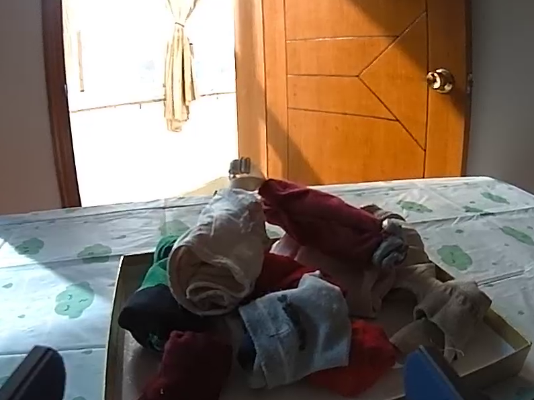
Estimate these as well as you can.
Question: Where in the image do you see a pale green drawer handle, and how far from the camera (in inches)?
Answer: Not found

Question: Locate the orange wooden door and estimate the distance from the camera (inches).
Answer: (x=366, y=42), 42 in

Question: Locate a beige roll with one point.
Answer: (x=221, y=264)

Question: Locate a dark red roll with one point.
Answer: (x=322, y=220)

